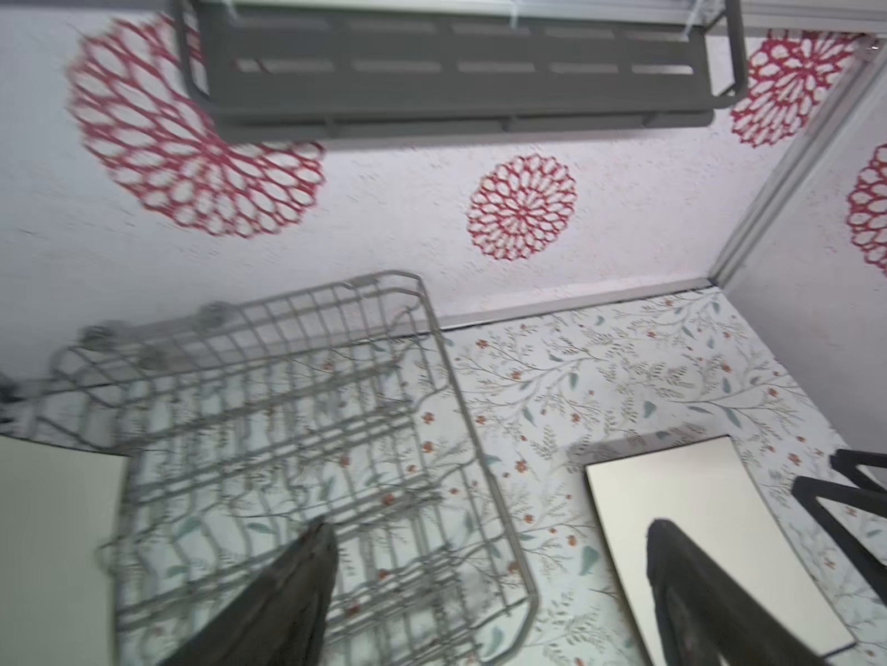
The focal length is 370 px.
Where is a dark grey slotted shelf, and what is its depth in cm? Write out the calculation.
Pixel: (457, 75)
Endpoints: (180, 71), (747, 71)
Apparent size = 747 - 180 = 567 px
Real size ≈ 48.0 cm
Depth = focal length × real size / apparent size = 370 × 48.0 / 567 = 31.3 cm
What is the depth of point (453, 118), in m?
0.33
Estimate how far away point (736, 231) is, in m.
0.72
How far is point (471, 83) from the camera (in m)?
0.33
